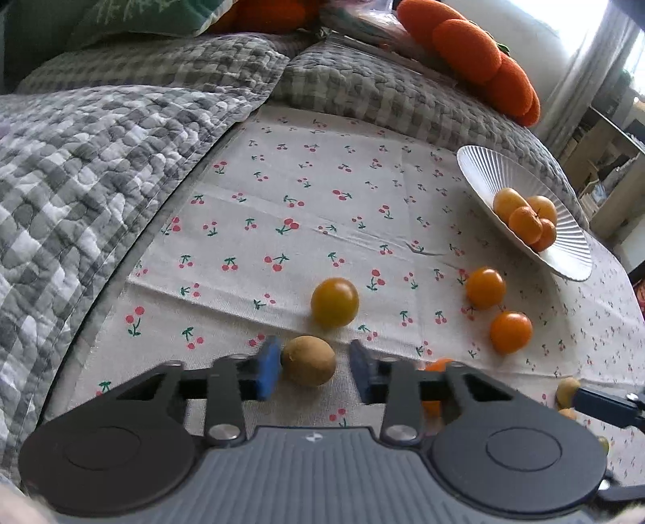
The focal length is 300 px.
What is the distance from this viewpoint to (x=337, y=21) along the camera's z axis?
43.8 centimetres

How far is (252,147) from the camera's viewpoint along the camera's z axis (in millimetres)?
277

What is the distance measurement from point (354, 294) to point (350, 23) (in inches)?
22.61

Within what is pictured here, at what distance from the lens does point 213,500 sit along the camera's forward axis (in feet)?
0.127

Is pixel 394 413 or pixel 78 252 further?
pixel 78 252

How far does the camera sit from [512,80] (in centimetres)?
35.4

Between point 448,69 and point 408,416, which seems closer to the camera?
point 408,416

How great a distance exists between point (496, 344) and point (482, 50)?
0.468m

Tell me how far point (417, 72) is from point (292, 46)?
22.9cm

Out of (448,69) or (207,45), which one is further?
(448,69)

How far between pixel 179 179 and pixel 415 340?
202 millimetres

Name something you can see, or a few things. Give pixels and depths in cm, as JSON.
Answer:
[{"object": "yellowish fruit", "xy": [334, 302], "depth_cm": 16.9}, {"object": "cherry-print cloth", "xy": [322, 210], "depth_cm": 24.4}, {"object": "small brown fruit", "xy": [308, 360], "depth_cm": 14.8}, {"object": "grey checked quilt", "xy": [100, 169], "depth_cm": 15.6}]

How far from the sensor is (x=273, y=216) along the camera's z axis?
0.228m

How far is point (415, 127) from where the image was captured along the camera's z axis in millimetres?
354

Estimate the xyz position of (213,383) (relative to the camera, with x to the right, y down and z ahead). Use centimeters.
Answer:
(-3.0, 3.3, 8.4)

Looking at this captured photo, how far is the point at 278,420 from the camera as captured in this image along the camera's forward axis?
144 millimetres

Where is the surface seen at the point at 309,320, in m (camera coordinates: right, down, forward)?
(-0.002, 0.027, 0.182)

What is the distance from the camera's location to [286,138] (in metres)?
0.298
